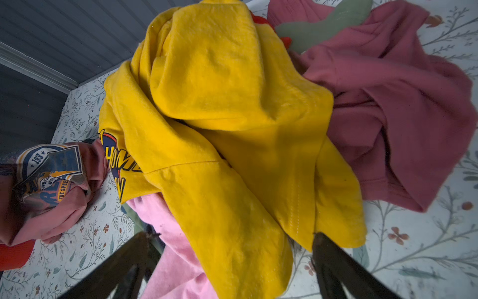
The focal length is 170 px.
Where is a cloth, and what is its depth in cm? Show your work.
Pixel: (211, 74)
Edge pixels: (170, 210), (312, 83)
Size in the image = sqrt((312 - 170)^2 + (210 - 83)^2) = 191 px
Physical size ≈ 16.0 cm
Distance = focal length * physical size / size in the image = 170 * 16.0 / 191 = 14.2 cm
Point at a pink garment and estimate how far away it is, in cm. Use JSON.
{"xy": [402, 127], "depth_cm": 13.8}
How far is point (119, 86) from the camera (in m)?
0.162
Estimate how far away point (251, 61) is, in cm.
14.9
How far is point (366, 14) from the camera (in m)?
0.205
